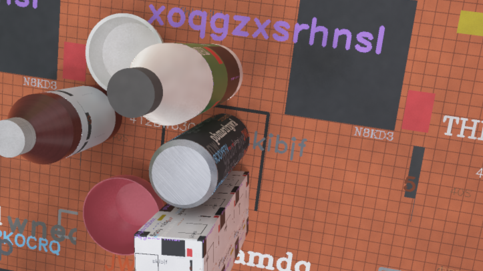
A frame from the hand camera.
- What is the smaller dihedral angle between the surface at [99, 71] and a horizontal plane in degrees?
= 74
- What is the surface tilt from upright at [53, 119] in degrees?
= 36
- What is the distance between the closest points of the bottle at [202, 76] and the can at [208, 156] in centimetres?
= 1.1
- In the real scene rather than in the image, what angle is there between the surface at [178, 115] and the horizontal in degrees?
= 66
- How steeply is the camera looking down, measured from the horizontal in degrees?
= 73
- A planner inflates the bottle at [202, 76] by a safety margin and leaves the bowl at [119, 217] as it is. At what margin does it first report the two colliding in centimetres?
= 9.4
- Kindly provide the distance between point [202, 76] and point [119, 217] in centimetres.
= 24.5
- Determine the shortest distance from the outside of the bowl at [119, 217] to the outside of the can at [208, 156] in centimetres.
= 5.4
